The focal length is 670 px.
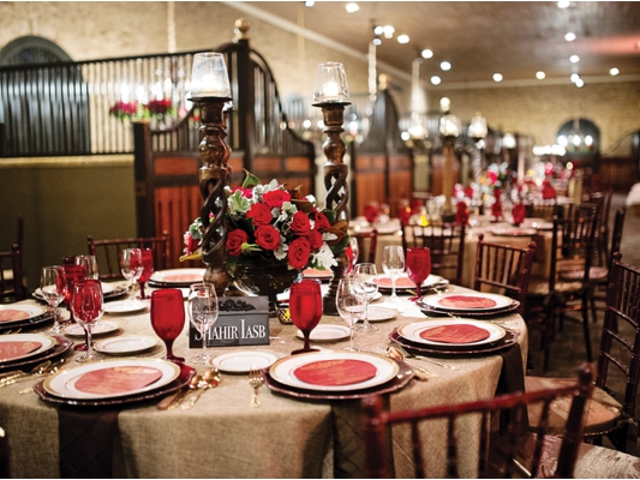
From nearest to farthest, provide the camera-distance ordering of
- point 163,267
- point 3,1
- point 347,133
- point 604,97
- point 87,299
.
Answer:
point 87,299, point 163,267, point 3,1, point 347,133, point 604,97

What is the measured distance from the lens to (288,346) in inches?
75.9

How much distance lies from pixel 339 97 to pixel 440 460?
1304 millimetres

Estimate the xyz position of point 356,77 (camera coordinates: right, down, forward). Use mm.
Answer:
(836, -3775, 15622)

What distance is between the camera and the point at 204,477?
142cm

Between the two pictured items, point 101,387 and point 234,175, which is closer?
point 101,387

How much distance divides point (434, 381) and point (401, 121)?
1660 cm

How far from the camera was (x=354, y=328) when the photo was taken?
2.08m

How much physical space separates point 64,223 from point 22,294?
2.60 m

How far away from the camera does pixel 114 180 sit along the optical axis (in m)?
5.27

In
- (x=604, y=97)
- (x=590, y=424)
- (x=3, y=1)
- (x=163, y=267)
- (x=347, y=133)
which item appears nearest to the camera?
(x=590, y=424)

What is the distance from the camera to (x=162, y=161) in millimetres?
4611

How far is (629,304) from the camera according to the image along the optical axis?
7.45 feet

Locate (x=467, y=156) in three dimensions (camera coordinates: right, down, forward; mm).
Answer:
(3348, -1892, 15224)

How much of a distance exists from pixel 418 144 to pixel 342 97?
211 inches

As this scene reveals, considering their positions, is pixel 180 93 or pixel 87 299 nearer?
pixel 87 299

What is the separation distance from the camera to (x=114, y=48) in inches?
332

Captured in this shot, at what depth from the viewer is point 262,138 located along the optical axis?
6016 mm

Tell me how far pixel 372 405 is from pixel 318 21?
1189 centimetres

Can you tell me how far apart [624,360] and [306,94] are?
9543 mm

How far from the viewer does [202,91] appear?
2.14 m

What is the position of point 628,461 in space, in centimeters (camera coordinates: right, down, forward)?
(84, 60, 183)

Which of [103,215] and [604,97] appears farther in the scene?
[604,97]
